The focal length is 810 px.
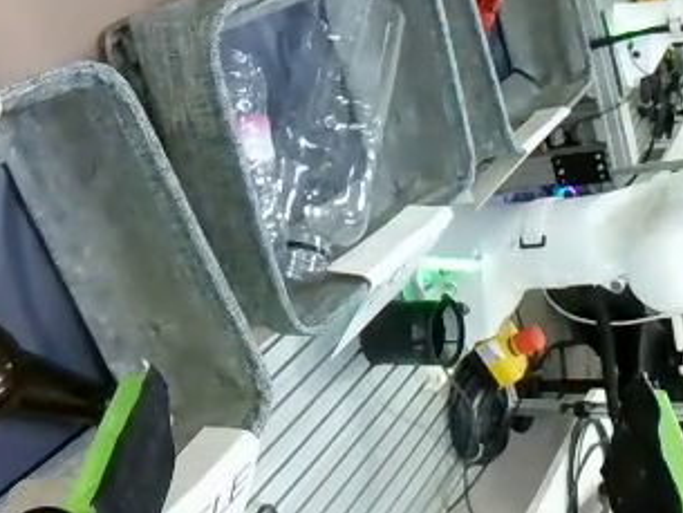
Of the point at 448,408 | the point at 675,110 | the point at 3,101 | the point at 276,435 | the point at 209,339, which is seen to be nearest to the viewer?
the point at 3,101

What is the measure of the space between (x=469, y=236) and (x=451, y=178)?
321 millimetres

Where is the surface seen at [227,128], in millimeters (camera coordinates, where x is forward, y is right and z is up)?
(478, -69, 77)

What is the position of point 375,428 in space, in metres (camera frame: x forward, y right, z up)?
(1.030, 0.043, -0.223)

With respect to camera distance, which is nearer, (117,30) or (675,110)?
(117,30)

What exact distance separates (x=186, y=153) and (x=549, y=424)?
1.092 m

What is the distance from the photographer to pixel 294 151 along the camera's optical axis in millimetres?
645

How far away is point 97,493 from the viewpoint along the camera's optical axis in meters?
0.107

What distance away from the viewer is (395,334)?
100.6cm

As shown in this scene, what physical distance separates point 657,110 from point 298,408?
6.615 ft

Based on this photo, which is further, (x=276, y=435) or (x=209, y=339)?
(x=276, y=435)

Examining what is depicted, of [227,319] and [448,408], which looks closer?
[227,319]

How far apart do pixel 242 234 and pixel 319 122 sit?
0.203m

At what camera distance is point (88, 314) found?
479mm

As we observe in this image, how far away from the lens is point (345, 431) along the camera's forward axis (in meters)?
0.975

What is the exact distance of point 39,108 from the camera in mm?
441

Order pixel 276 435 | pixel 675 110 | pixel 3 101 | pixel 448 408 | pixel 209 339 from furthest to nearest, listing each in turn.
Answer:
pixel 675 110 → pixel 448 408 → pixel 276 435 → pixel 209 339 → pixel 3 101

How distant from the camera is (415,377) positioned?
1.125 metres

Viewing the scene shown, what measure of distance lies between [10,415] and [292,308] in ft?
0.627

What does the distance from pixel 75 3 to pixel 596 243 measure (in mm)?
681

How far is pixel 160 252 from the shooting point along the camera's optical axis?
17.92 inches

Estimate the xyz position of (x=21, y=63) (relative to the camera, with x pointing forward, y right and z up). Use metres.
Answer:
(0.461, -0.197, 0.117)

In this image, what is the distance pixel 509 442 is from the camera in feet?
4.562
